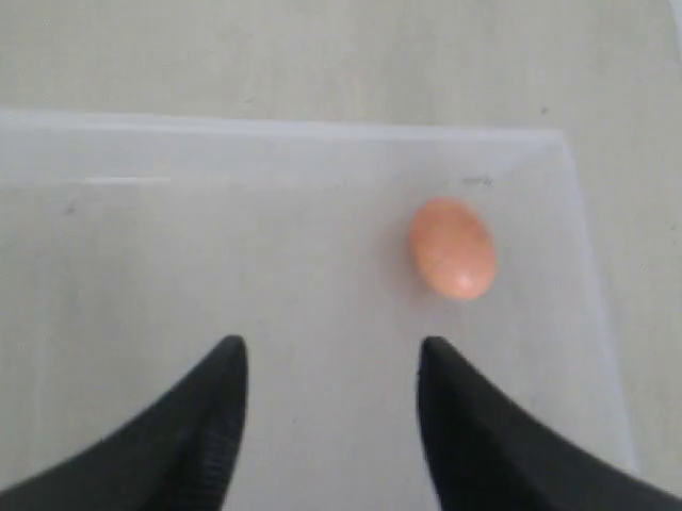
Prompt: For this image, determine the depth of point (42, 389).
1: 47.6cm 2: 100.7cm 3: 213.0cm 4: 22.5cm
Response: 4: 22.5cm

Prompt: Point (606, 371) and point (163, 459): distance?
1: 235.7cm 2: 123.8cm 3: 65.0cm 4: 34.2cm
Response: 4: 34.2cm

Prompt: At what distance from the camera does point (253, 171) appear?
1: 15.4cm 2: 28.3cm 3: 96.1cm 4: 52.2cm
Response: 2: 28.3cm

